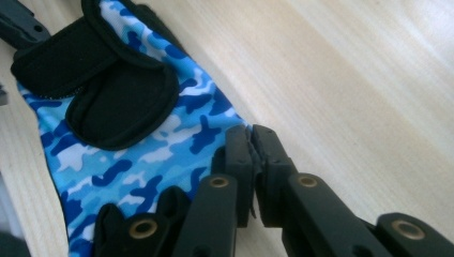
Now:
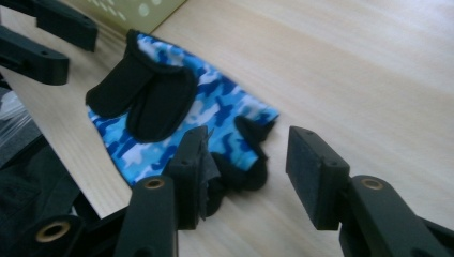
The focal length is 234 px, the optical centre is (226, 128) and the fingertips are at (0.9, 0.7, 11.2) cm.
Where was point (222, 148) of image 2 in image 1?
[188, 184]
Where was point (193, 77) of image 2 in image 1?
[175, 82]
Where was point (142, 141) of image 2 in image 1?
[86, 143]
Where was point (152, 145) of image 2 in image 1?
[99, 151]
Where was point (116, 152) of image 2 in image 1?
[50, 146]
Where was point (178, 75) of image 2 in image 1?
[153, 72]
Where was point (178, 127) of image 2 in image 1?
[141, 141]
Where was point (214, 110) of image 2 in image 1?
[194, 131]
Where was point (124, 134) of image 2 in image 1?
[61, 126]
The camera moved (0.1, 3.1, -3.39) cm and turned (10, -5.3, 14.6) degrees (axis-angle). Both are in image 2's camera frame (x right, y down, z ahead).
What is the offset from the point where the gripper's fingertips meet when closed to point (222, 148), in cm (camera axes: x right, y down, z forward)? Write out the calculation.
In image 1: (188, 184)
Lens distortion: small
With the camera's turn undone = (188, 184) rotated by (-10, 5.3, -14.6) degrees = (230, 234)
Shift in y = 234 - 148 = 86 px
Pixels from centre = 234 - 128 = 106 px
Depth = (focal length · move down - pixels from centre · move ahead) / shift = (234 · 3.1 - 106 · (-3.39)) / 86 = (725.4 - (-359.34)) / 86 = 1084.74 / 86 = 12.6 cm
Right of the camera = (x - centre x) · depth / focal length = (222 - 226) · 12.6 / 234 = -0.2 cm
Down from the camera = (y - centre y) · depth / focal length = (148 - 128) · 12.6 / 234 = 1.1 cm
From the fingertips = (right, down, depth) - fingertips = (-0.2, 1.1, 12.6) - (0.9, 0.7, 11.2) = (-1.1, 0.4, 1.4) cm
Between the fingers? maybe
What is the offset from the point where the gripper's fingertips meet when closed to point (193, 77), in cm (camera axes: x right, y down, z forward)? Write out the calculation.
In image 1: (175, 82)
Lens distortion: small
With the camera's turn undone = (175, 82) rotated by (-10, 5.3, -14.6) degrees = (193, 135)
Shift in y = 135 - 77 = 58 px
Pixels from centre = 135 - 128 = 7 px
Depth = (focal length · move down - pixels from centre · move ahead) / shift = (234 · 3.1 - 7 · (-3.39)) / 58 = (725.4 - (-23.73)) / 58 = 749.13 / 58 = 12.9 cm
Right of the camera = (x - centre x) · depth / focal length = (193 - 226) · 12.9 / 234 = -1.8 cm
Down from the camera = (y - centre y) · depth / focal length = (77 - 128) · 12.9 / 234 = -2.8 cm
From the fingertips = (right, down, depth) - fingertips = (-1.8, -2.8, 12.9) - (0.9, 0.7, 11.2) = (-2.7, -3.5, 1.7) cm
Between the fingers? no
